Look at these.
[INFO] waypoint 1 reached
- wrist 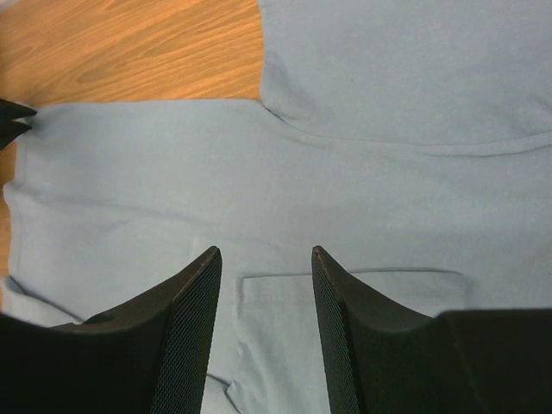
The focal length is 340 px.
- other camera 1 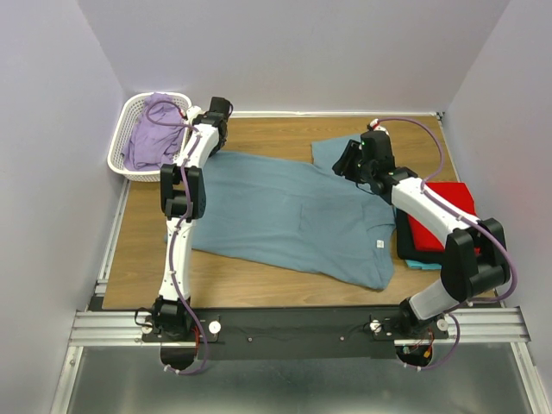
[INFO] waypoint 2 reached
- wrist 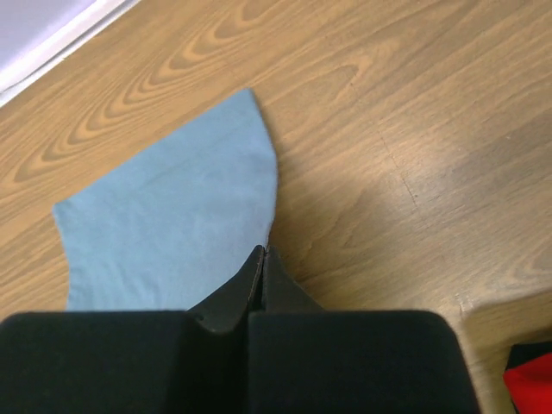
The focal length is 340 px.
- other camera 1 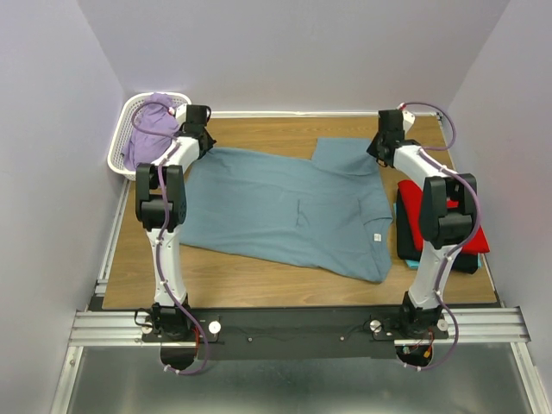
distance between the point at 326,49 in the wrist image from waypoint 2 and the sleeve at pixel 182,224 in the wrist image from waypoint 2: 160 millimetres.
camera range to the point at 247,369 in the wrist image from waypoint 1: 313 millimetres.
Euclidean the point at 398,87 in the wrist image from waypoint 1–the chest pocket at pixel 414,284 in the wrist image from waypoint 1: 149 millimetres.
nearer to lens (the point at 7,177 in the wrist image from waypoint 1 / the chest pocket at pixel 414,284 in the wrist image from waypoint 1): The chest pocket at pixel 414,284 in the wrist image from waypoint 1.
